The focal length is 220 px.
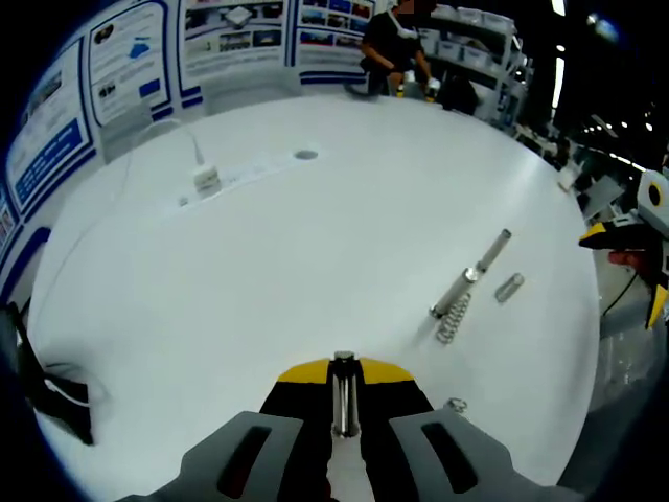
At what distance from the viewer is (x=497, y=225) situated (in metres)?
0.275

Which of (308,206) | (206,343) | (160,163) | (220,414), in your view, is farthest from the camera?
(160,163)

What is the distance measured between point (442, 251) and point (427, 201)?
9.5 centimetres

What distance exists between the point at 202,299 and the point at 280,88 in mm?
927

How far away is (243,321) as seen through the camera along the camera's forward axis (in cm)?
15.9

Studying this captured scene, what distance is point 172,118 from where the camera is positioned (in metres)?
1.127

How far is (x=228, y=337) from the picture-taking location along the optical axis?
0.490ft

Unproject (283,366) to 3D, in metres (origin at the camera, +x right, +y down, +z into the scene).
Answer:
(-0.039, 0.078, 0.141)

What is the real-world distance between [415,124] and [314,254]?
622mm

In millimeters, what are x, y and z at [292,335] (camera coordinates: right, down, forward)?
(-35, 59, 157)

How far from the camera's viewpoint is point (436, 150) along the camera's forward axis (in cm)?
44.3

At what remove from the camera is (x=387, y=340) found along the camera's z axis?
16.0 centimetres

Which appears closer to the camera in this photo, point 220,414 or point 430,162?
point 220,414

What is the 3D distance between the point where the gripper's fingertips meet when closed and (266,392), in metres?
0.065

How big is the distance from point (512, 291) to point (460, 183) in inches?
9.35

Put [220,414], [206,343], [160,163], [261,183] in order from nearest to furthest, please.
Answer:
1. [220,414]
2. [206,343]
3. [261,183]
4. [160,163]

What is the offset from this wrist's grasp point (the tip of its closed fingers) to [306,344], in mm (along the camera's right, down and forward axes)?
(-27, 7, 38)

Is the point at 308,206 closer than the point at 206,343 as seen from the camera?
No

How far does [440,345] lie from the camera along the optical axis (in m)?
0.158

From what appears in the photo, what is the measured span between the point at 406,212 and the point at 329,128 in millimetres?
331

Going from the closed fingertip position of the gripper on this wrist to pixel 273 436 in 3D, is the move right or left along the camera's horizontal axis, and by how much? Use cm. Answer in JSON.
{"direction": "left", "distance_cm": 2.3}

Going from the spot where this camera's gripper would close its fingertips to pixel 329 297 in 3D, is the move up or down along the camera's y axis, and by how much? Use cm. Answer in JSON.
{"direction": "up", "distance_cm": 2.5}

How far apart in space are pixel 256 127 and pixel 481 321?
1.920 feet

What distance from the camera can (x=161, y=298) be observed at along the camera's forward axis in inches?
6.27

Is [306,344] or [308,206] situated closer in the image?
[306,344]

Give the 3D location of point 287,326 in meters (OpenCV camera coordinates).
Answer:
(-0.039, 0.054, 0.161)

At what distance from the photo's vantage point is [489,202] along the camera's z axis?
317mm
